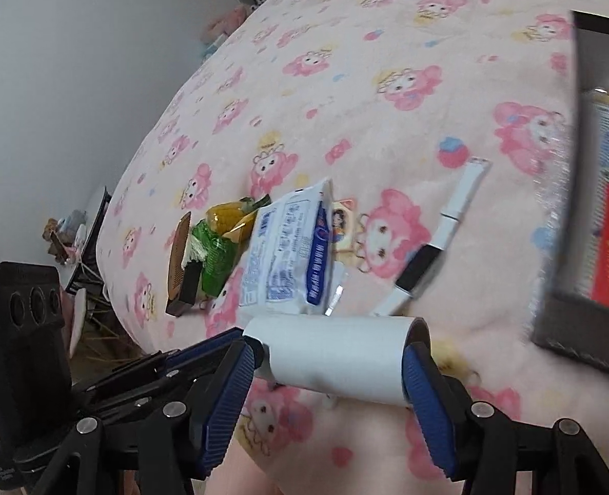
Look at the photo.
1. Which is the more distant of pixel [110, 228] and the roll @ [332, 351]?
Pixel [110, 228] is the more distant one.
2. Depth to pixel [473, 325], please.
It's roughly 189 millimeters from the lens.
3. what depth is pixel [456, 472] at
Maybe 56 millimeters.
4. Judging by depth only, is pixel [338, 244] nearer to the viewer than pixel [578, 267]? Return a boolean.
false
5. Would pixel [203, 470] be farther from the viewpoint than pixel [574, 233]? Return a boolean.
false
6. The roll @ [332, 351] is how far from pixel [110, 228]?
Approximately 789 millimeters.
